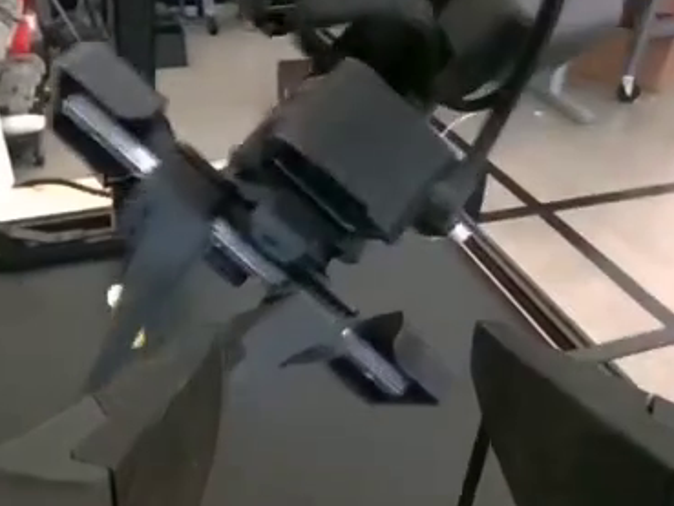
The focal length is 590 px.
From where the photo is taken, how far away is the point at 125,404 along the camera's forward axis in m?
0.069

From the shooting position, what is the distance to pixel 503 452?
0.315ft

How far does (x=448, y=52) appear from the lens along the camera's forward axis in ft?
0.682

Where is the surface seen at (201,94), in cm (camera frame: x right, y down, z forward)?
(-75.5, -88.4, 321.1)

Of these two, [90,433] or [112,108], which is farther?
[112,108]

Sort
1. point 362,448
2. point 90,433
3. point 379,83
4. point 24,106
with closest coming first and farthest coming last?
point 90,433, point 379,83, point 362,448, point 24,106

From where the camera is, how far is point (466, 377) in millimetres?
540

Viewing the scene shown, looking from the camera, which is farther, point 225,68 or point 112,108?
point 225,68

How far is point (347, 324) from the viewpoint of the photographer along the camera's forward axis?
9.11 inches

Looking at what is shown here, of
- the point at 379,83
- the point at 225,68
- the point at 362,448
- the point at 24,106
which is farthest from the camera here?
the point at 225,68

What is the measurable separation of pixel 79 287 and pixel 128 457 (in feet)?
1.964

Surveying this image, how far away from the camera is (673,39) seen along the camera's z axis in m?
3.290

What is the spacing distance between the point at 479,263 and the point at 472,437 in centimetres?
23.8

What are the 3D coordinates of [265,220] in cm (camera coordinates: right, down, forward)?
(-2.5, -1.2, 20.6)

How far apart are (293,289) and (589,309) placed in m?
1.916

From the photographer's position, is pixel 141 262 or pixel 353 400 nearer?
pixel 141 262

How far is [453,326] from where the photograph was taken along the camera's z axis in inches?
23.39

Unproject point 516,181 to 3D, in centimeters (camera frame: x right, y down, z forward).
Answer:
(76.6, -30.9, 261.1)

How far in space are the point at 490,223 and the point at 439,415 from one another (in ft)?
6.229

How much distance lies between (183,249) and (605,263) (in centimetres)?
218.4

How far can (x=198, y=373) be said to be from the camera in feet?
0.271

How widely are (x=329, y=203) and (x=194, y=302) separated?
402 millimetres

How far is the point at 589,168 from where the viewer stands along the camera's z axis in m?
2.733
